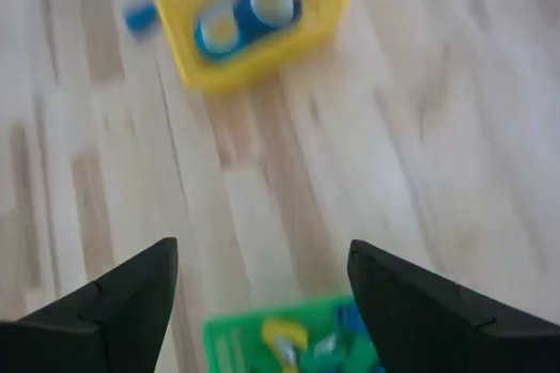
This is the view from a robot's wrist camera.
Does the green basket at pixel (242, 358) fall outside a 0.1 meters radius around the gripper's fingertips? -> yep
Relative to where the green basket at pixel (242, 358) is in the frame, is the yellow basket at pixel (222, 71) up or down? -> up
Which sideways direction, as seen in the image, moves the gripper away from the yellow basket at pixel (222, 71)? -> right
